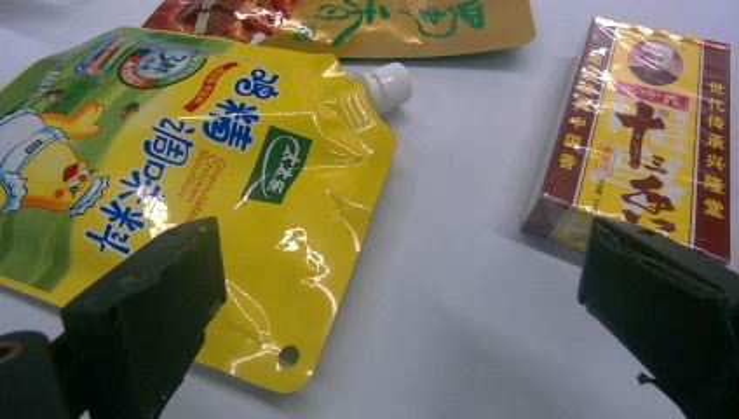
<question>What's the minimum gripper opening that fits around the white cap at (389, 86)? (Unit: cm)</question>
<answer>2.1 cm</answer>
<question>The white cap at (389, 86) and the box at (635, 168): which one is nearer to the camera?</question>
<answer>the box</answer>
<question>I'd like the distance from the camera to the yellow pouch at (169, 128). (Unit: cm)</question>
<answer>16.0 cm</answer>
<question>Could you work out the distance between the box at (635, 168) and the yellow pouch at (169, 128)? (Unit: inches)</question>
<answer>7.3 in</answer>
